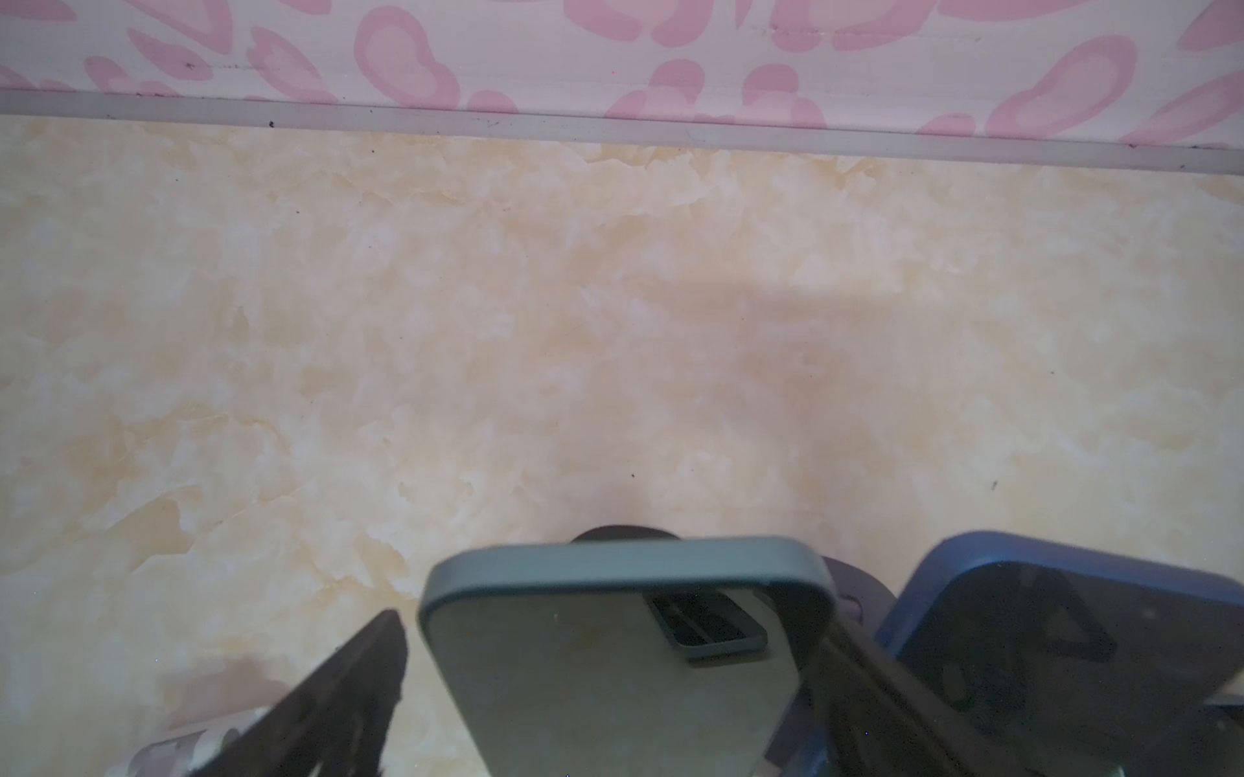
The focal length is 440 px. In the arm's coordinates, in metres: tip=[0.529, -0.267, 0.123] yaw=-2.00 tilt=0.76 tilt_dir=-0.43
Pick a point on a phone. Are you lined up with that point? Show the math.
Phone: at (605, 673)
Where the gripper would land if lowered vertically: (601, 640)
Gap right in the picture ~ 0.001 m
Gap up in the picture ~ -0.003 m
Picture right, in the arm's axes = (cos(yaw), sin(yaw)) = (cos(-2.00), sin(-2.00)) = (-0.416, -0.909)
Picture up, in the arm's axes = (-sin(yaw), cos(yaw)) = (0.909, -0.416)
Move = gap right * picture right + gap up * picture up = 0.001 * (-0.416, -0.909) + (-0.003) * (0.909, -0.416) = (-0.003, 0.000) m
Target = tip + move = (0.529, -0.267) + (-0.003, 0.000) = (0.526, -0.267) m
Distance to move = sqrt((-0.003)**2 + 0.000**2) = 0.003 m
Lined up (within 0.02 m)? 0.003 < 0.02, so yes
